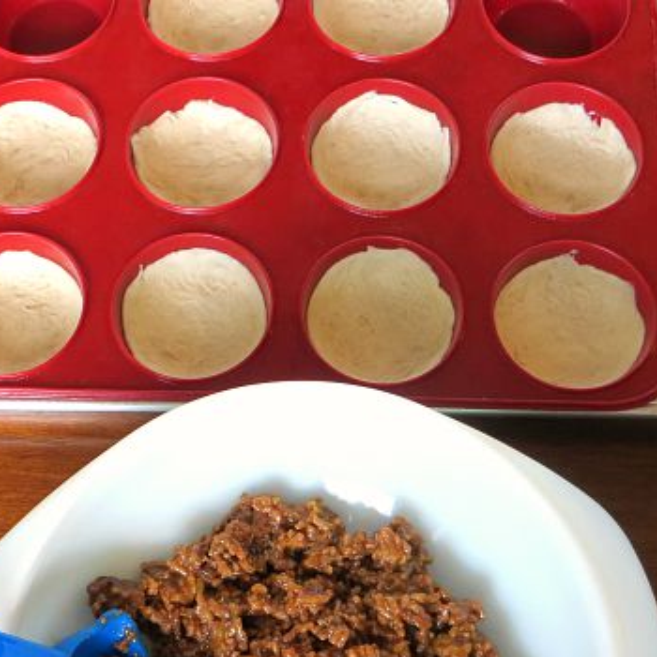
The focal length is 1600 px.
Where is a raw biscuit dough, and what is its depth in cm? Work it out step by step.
Location: (381, 316)
Opposite edges: (308, 310), (455, 321)
Span in pixels = sqrt((455 - 308)**2 + (321 - 310)**2) = 147 px
True span ~ 7.1 cm
Depth = focal length * true span / span in pixels = 1600 * 7.1 / 147 = 77.3 cm
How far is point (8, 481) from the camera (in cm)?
75.9
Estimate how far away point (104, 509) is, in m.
0.624
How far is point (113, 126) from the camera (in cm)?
80.7
